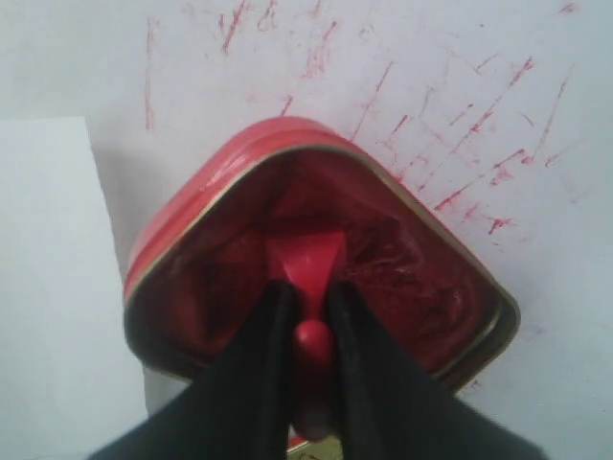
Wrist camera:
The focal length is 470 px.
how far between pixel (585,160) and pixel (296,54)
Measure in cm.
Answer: Estimated: 12.3 centimetres.
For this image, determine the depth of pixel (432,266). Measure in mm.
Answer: Somewhere near 157 millimetres.
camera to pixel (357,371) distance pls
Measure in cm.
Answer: Estimated at 7.8 centimetres.
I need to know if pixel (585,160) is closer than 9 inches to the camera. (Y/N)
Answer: Y
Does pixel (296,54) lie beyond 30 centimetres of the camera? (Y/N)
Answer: N
